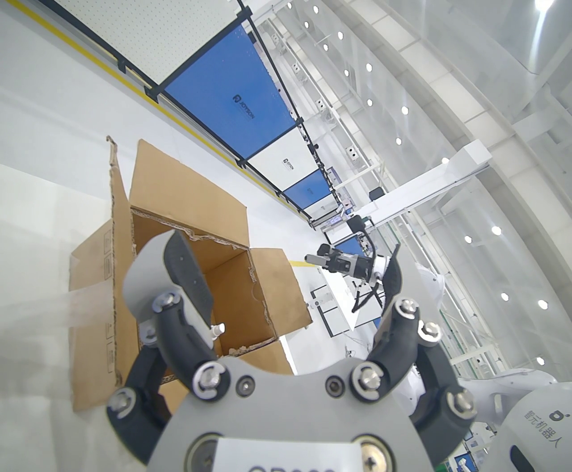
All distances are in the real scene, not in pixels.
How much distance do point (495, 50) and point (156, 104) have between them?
18.285 feet

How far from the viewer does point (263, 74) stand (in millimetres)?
2170

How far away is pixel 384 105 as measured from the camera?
5.650m

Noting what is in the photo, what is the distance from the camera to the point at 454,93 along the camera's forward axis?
4.260 metres

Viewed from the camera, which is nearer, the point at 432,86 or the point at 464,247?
the point at 432,86

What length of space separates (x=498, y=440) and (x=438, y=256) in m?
7.451

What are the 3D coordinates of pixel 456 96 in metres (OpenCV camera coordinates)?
(3.518, -2.983, 4.250)

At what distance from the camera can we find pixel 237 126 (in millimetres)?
2604

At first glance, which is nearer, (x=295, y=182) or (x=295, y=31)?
(x=295, y=182)

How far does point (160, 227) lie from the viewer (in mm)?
356

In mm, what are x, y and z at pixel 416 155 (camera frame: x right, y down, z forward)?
(3508, -2262, 5833)

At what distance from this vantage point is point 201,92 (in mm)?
2079

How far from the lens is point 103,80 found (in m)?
1.438

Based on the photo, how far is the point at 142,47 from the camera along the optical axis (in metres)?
1.575

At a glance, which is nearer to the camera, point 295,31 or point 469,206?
point 469,206

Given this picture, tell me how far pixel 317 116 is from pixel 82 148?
6.307 meters

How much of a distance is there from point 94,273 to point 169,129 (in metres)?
2.153

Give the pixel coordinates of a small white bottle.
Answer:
(219, 330)
